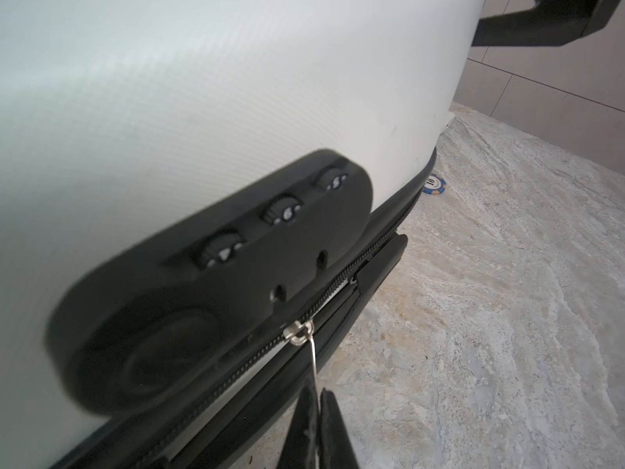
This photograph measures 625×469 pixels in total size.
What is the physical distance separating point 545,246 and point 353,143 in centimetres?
32.0

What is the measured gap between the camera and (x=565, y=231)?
1.004ft

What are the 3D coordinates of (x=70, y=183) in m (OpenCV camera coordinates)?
(-0.039, -0.008, 0.043)

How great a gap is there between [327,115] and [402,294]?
0.204 meters

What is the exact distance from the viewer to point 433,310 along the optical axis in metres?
0.232

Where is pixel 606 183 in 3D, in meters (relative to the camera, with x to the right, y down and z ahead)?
(0.409, -0.066, 0.370)

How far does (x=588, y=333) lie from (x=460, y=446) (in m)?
0.162

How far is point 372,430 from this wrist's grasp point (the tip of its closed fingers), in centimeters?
11.4

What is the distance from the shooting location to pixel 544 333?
0.223 meters

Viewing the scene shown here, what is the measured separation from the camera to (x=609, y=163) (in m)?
0.422

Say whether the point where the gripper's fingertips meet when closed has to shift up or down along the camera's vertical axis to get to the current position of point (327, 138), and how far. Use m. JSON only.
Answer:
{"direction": "up", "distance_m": 0.081}

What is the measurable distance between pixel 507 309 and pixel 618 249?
0.179m

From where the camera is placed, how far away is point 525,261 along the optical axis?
273 millimetres

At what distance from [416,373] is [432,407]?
0.074ft

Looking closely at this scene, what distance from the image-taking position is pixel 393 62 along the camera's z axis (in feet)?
0.276

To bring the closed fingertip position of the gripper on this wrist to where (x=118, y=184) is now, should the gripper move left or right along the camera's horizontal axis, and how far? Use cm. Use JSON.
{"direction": "left", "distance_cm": 3.4}

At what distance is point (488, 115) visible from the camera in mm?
489

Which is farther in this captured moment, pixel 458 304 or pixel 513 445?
pixel 458 304

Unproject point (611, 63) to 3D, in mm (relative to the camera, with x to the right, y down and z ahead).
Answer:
(450, -240, 409)

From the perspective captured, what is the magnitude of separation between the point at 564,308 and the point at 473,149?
0.836 ft

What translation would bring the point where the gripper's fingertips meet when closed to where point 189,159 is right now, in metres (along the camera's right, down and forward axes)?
(-0.024, -0.069, -0.039)

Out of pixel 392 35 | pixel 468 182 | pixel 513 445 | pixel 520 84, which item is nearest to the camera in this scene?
pixel 392 35

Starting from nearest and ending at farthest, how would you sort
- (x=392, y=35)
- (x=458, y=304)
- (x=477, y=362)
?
(x=392, y=35)
(x=477, y=362)
(x=458, y=304)

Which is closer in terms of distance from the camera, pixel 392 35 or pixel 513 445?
pixel 392 35

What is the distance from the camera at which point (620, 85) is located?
409 mm

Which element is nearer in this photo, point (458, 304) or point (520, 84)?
point (458, 304)

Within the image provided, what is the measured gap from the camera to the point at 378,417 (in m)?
0.177
